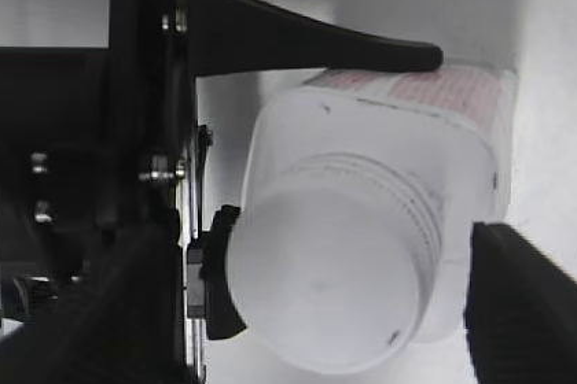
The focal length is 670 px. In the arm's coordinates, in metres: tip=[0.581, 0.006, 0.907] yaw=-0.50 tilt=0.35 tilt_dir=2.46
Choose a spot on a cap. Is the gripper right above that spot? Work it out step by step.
Cap: at (329, 277)
Where the gripper would land: (321, 271)
Gap right in the image ≈ 0.001 m
Gap up in the image ≈ 0.000 m
Image right, in the arm's axes = (cos(yaw), sin(yaw)) = (cos(-0.50), sin(-0.50)) = (0.878, -0.479)
Image up, in the arm's axes = (-sin(yaw), cos(yaw)) = (0.479, 0.878)
Move = gap right * image right + gap up * image up = 0.001 * (0.878, -0.479) + 0.000 * (0.479, 0.878) = (0.001, 0.000) m
Target = tip + move = (0.581, 0.006) + (0.001, 0.000) = (0.582, 0.006) m
Distance to move = sqrt(0.001^2 + 0.000^2) = 0.001 m
Lined up (within 0.02 m)? 0.001 < 0.02, so yes
